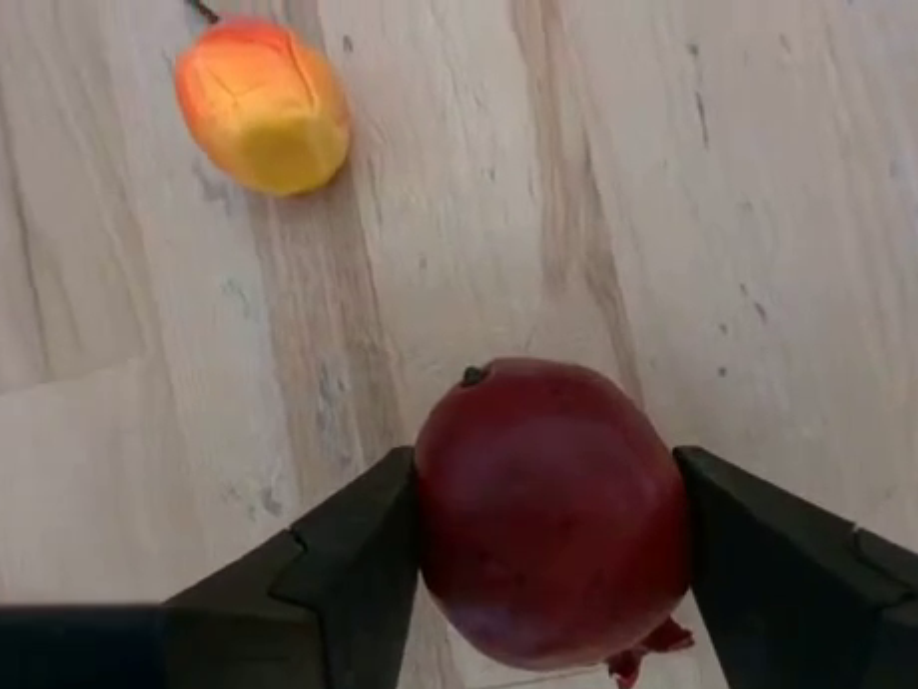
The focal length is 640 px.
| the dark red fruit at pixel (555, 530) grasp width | 1.5 inches |
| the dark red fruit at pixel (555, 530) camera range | 3.4 inches |
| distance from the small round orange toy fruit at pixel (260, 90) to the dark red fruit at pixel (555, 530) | 3.3 inches |
